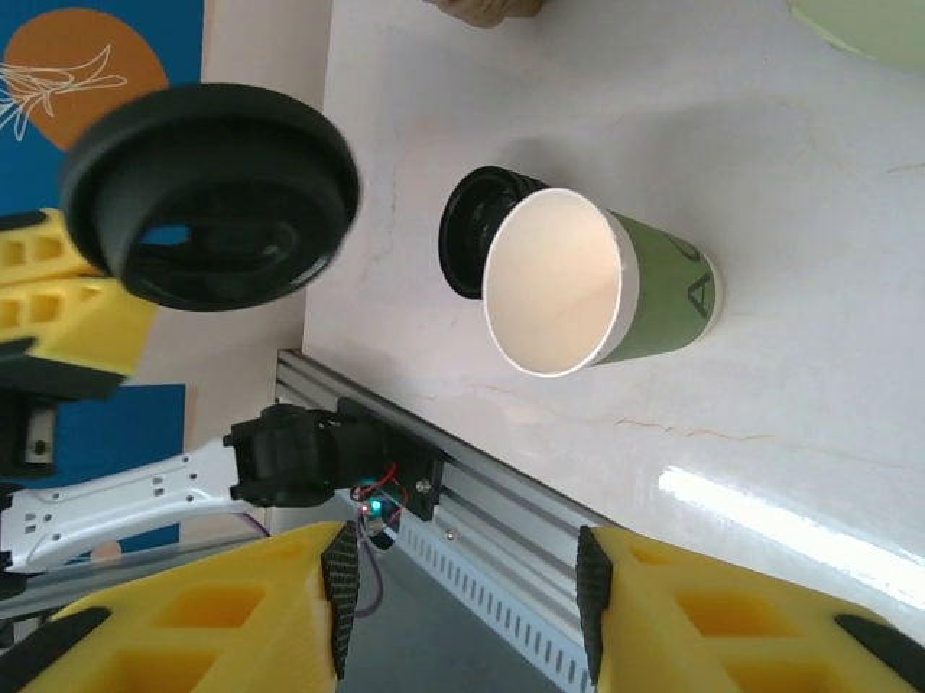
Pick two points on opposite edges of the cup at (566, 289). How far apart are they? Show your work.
True size ≈ 11.7 cm
Edge pixels: (489, 255), (689, 343)
Size in pixels = √((689 - 489)² + (343 - 255)²) = 219 px
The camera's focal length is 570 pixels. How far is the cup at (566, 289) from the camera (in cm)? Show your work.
Depth = focal length × true size / size in pixels = 570 × 11.7 / 219 = 30.5 cm
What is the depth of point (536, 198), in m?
0.270
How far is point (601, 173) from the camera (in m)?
0.372
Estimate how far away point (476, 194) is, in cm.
39.7
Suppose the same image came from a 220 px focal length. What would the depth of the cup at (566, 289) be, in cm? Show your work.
Depth = focal length × true size / size in pixels = 220 × 11.7 / 219 = 11.8 cm
